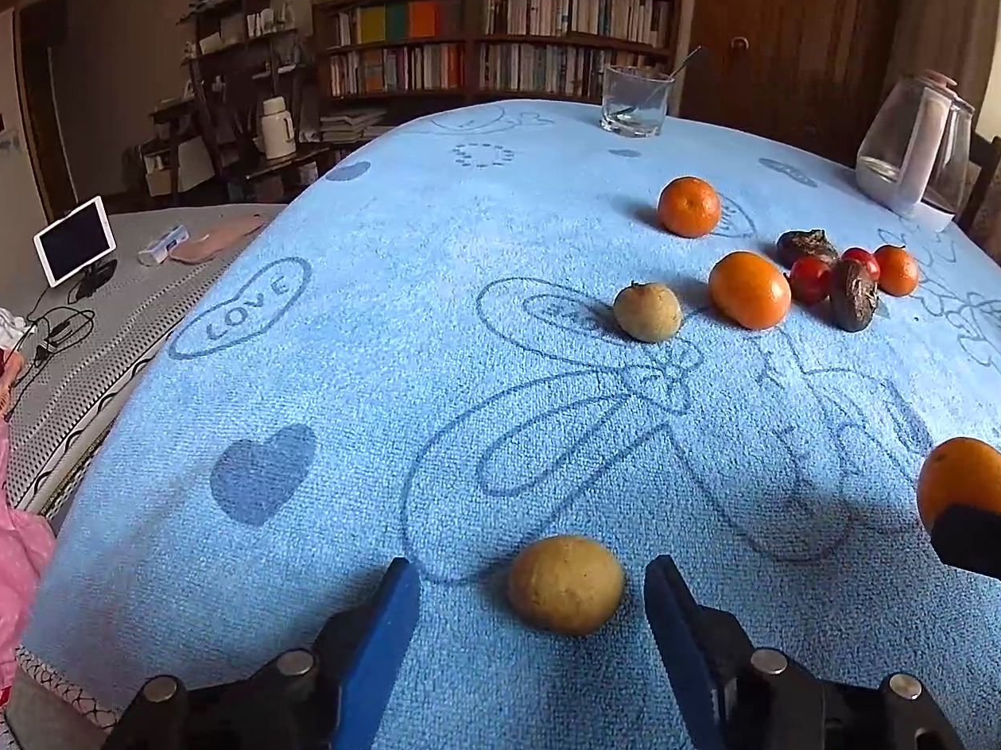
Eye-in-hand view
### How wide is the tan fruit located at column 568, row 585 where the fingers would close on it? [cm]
2.8 cm

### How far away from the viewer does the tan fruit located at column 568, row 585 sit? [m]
0.108 m

